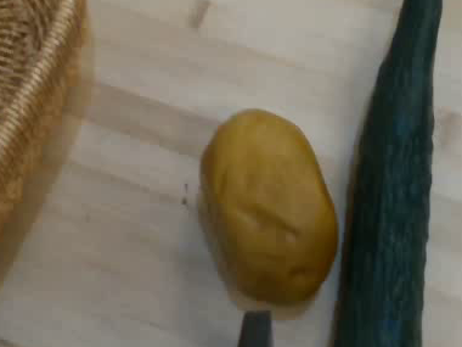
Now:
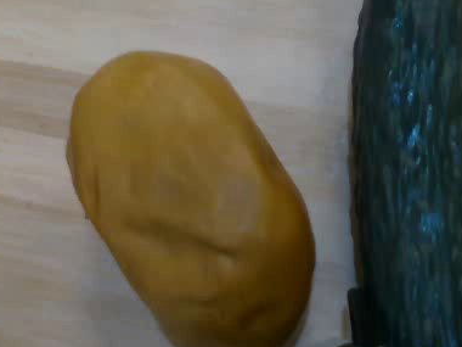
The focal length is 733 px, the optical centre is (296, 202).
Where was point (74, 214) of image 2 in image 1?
[177, 200]
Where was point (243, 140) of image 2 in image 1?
[310, 168]
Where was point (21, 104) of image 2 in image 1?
[147, 124]
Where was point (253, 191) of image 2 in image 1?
[313, 197]
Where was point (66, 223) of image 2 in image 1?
[169, 205]
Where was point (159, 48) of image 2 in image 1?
[246, 105]
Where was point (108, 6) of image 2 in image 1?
[215, 73]
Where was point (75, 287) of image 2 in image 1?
[170, 247]
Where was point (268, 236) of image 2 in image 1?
[317, 224]
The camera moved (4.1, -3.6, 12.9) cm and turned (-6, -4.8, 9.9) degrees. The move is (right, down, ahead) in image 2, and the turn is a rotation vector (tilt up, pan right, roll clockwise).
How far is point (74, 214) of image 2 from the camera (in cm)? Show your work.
In image 1: (177, 200)
Lens distortion: small
With the camera's turn undone = (177, 200) rotated by (6, 4.8, -9.9) degrees = (234, 139)
Shift in x = 234 - 74 = 160 px
Pixels from centre = 234 - 296 = -62 px
Depth = (focal length × move right - pixels from centre × move ahead) / shift = (733 × 4.1 - (-62) × 12.9) / 160 = (3005.3 - (-799.8)) / 160 = 3805.1 / 160 = 23.8 cm
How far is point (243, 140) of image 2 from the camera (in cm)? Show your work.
In image 1: (310, 168)
Lens distortion: small
With the camera's turn undone = (310, 168) rotated by (6, 4.8, -9.9) degrees = (359, 83)
Shift in x = 359 - 243 = 116 px
Pixels from centre = 359 - 296 = 63 px
Depth = (focal length × move right - pixels from centre × move ahead) / shift = (733 × 4.1 - 63 × 12.9) / 116 = (3005.3 - 812.7) / 116 = 2192.6 / 116 = 18.9 cm
